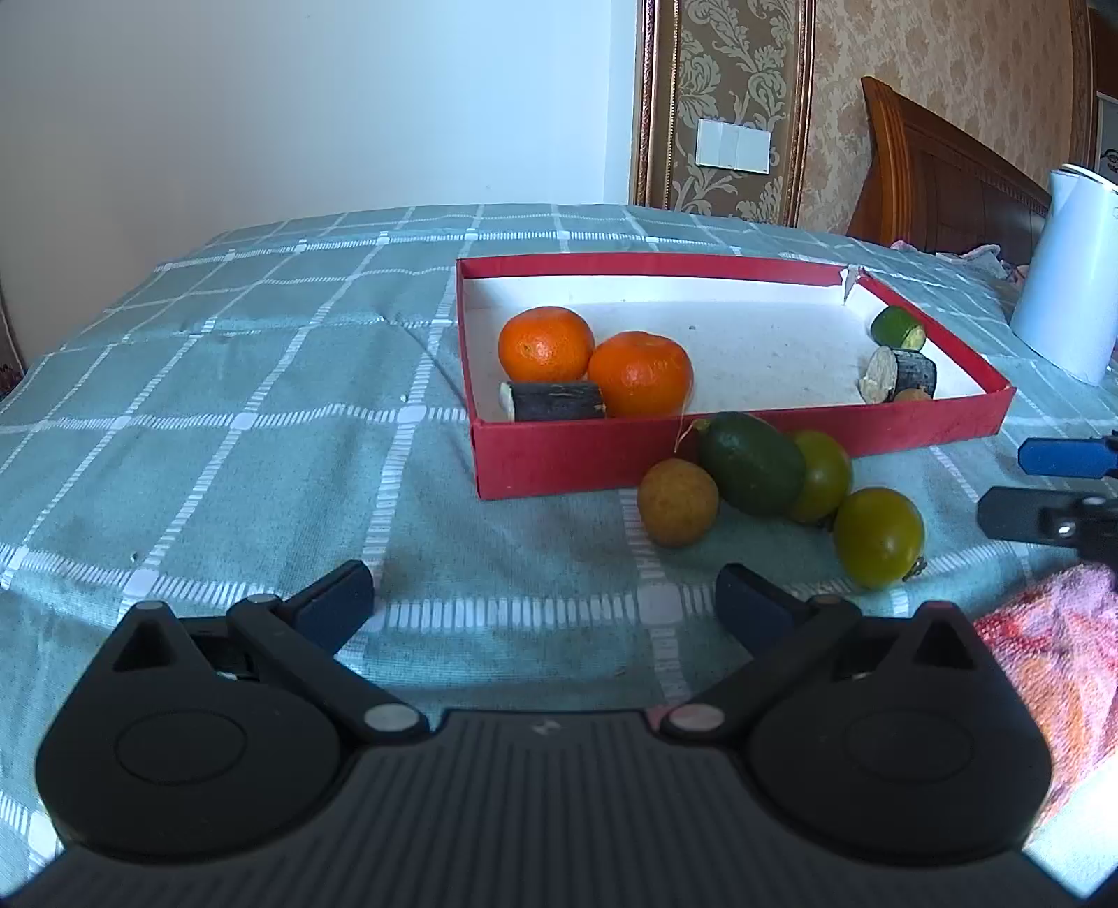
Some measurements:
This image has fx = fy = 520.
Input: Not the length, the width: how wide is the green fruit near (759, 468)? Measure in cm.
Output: 2.8 centimeters
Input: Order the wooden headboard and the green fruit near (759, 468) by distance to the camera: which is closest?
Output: the green fruit
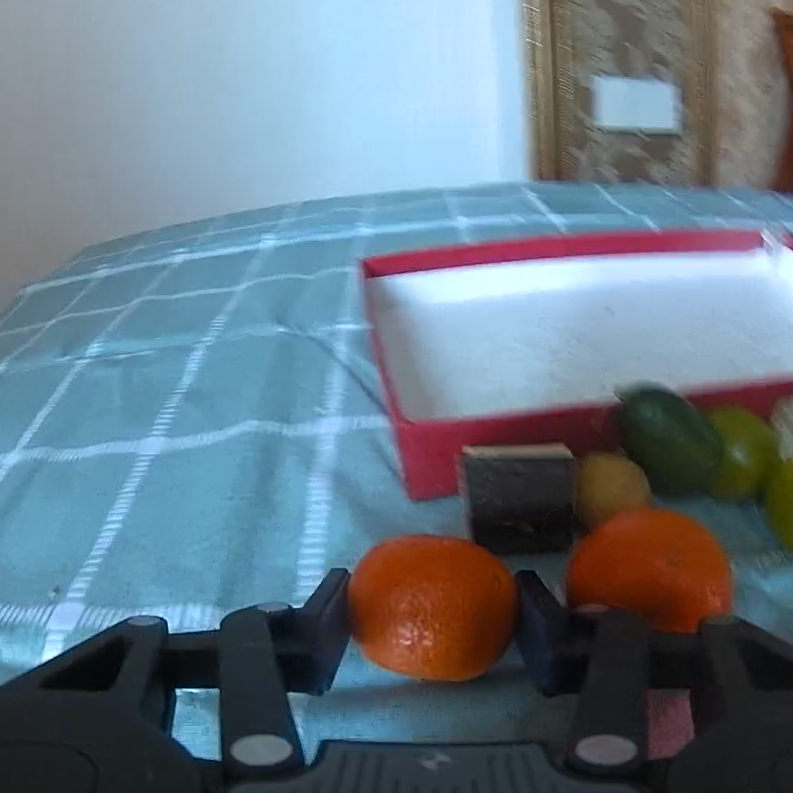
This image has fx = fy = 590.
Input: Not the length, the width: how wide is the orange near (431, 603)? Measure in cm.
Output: 3.7 centimeters
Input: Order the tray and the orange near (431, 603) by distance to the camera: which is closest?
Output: the orange
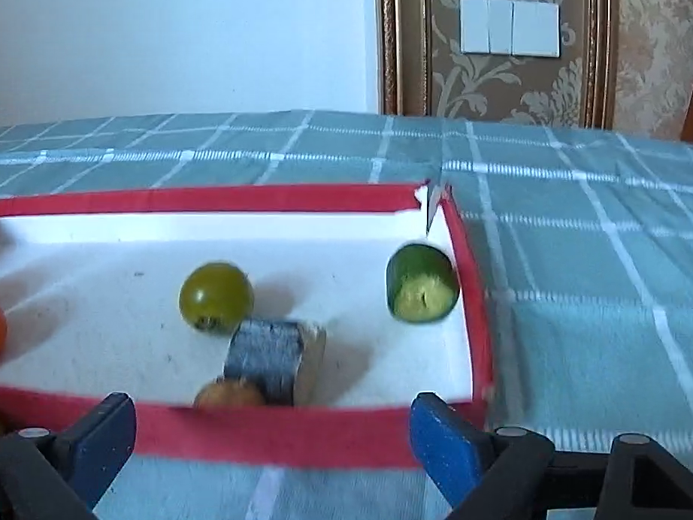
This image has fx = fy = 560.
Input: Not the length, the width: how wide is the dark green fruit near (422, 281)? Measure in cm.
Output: 3.3 centimeters
